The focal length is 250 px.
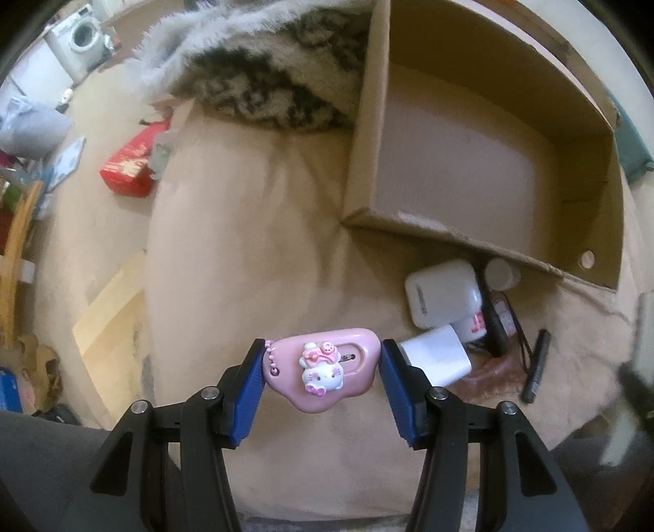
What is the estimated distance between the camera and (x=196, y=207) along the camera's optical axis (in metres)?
0.18

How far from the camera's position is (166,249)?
171mm

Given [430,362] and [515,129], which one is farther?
[515,129]

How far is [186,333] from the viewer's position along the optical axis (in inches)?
6.29

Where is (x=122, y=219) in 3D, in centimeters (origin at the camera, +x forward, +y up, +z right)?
(62.4, 19.4, -67.6)

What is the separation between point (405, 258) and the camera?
186 mm

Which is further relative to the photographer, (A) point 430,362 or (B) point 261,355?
(A) point 430,362

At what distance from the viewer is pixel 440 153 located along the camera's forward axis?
0.19 m

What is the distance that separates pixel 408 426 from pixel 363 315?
4.25 inches

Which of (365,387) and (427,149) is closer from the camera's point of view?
(365,387)

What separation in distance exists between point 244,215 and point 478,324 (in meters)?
0.19

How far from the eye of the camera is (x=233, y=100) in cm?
17.3

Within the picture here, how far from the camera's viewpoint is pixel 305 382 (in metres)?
0.10

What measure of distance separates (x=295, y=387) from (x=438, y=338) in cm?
10.5

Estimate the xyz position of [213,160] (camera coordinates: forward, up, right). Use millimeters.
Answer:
(189, 104, -98)

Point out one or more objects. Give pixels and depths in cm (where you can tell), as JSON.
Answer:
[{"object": "white charger", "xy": [435, 354], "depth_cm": 14.8}, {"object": "pill bottle", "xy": [501, 274], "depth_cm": 16.6}, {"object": "white case", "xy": [442, 293], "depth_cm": 15.5}, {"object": "open cardboard box", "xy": [470, 242], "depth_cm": 10.3}, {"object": "pink Hello Kitty utility knife", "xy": [323, 368], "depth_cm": 9.7}, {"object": "black lighter", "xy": [536, 368]}]

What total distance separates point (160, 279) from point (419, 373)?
185 millimetres

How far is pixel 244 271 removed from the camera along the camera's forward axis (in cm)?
17.2
